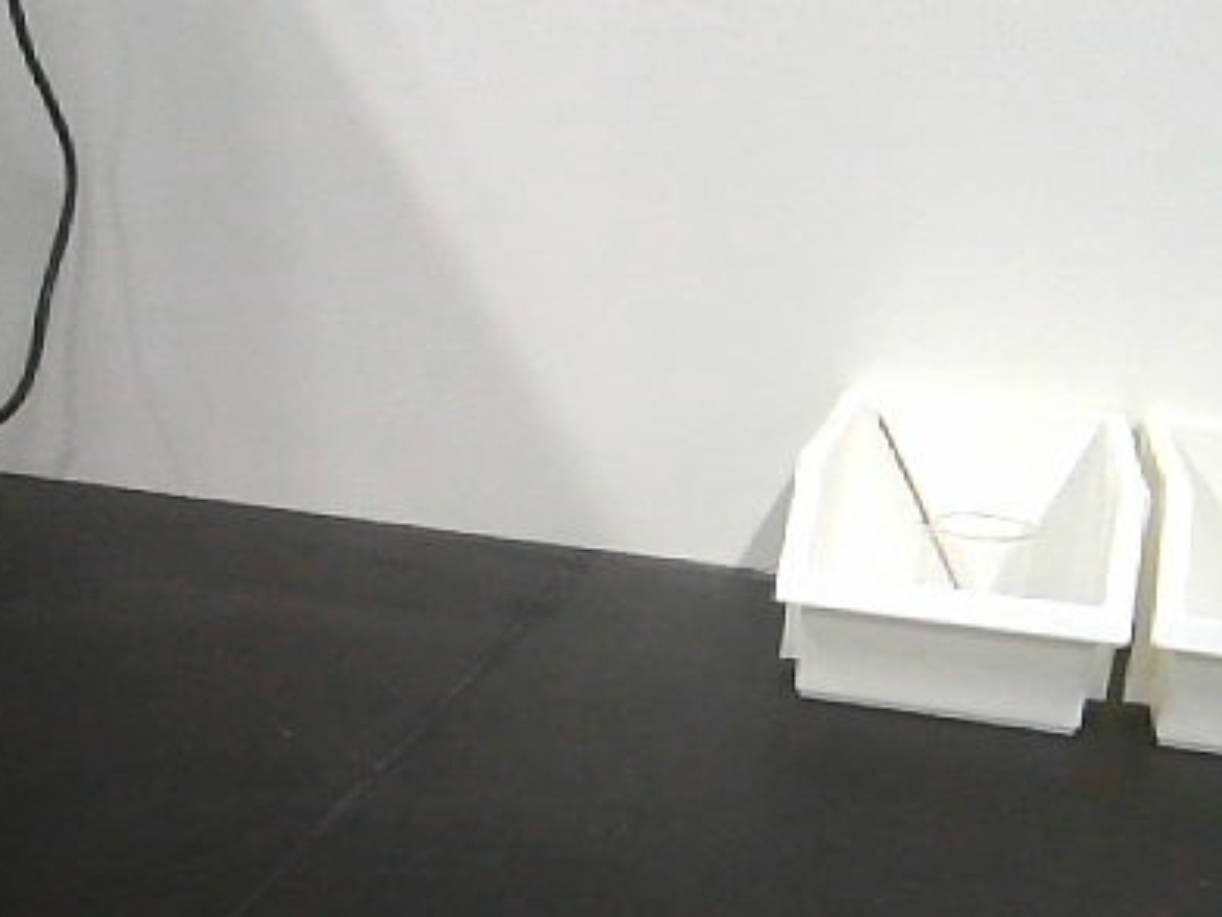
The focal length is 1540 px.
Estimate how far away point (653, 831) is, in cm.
57.7
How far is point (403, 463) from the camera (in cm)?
96.3
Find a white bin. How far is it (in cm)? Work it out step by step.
Pixel: (989, 616)
Opposite edges: (787, 530), (1136, 579)
Size in the image = sqrt((1136 - 787)^2 + (579 - 530)^2) = 352 px
Physical size ≈ 15.1 cm
Depth = focal length * physical size / size in the image = 1540 * 15.1 / 352 = 66.1 cm
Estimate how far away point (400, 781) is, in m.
0.611
